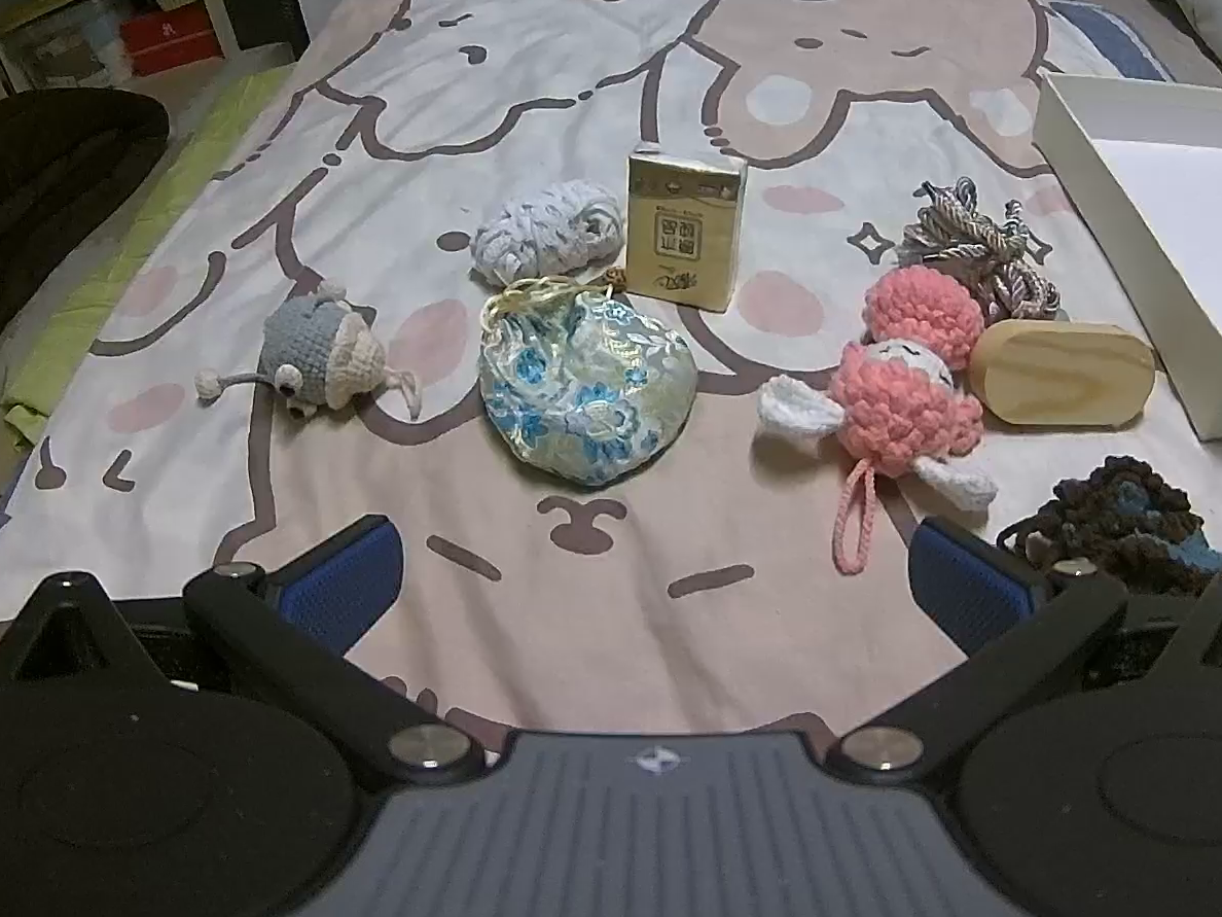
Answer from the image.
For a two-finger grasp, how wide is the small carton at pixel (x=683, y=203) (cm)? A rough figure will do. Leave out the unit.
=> 5
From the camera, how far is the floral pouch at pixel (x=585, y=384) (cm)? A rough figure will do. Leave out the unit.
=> 32
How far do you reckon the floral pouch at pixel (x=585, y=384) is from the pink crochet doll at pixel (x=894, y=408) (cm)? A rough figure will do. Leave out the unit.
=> 12
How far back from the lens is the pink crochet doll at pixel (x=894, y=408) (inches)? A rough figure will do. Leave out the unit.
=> 11
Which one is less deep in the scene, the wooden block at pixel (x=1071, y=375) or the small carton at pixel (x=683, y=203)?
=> wooden block
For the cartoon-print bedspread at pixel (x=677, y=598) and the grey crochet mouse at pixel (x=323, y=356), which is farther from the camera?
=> grey crochet mouse
